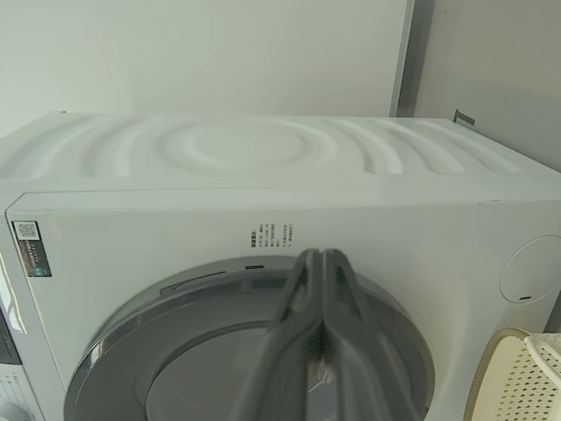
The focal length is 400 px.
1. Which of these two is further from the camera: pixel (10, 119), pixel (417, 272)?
Pixel (10, 119).
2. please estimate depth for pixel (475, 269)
48.2 centimeters.
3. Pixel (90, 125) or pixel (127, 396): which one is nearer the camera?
Pixel (127, 396).
